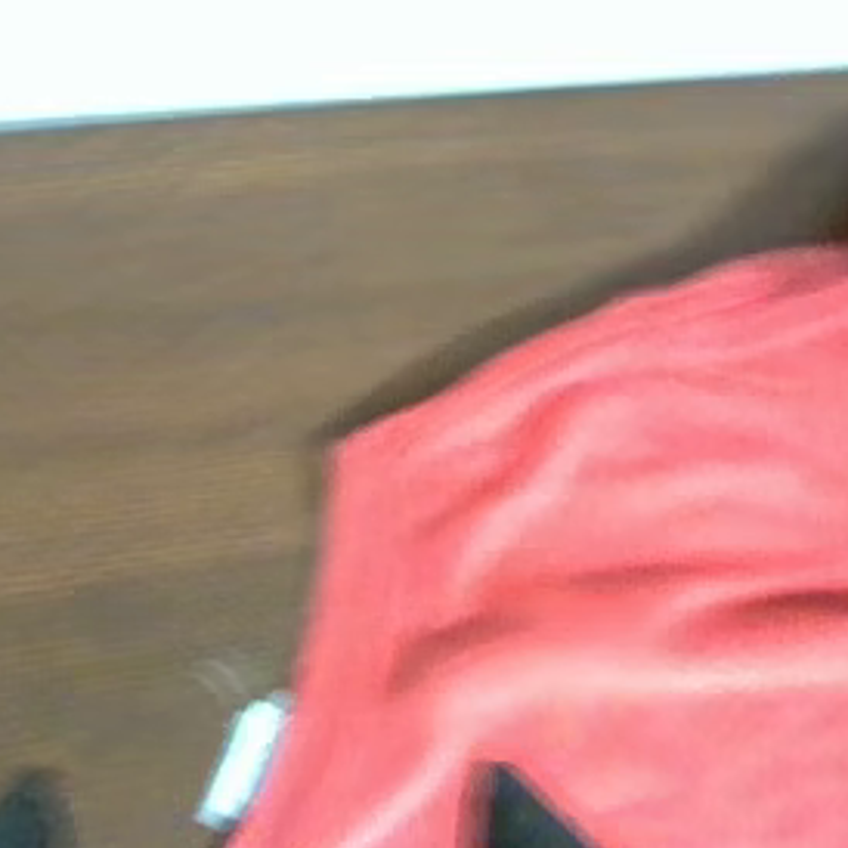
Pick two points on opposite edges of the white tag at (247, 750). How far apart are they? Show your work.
Real size ≈ 3.7 cm
Opposite edges: (217, 827), (268, 698)
Apparent size = √((268 − 217)² + (827 − 698)²) = 139 px
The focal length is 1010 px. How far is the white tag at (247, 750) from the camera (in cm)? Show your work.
Depth = focal length × real size / apparent size = 1010 × 3.7 / 139 = 26.9 cm
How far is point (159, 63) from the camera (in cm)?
29.8
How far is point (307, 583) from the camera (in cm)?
29.3
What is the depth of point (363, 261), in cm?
32.0
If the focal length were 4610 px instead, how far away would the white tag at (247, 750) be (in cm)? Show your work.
Depth = focal length × real size / apparent size = 4610 × 3.7 / 139 = 122.7 cm
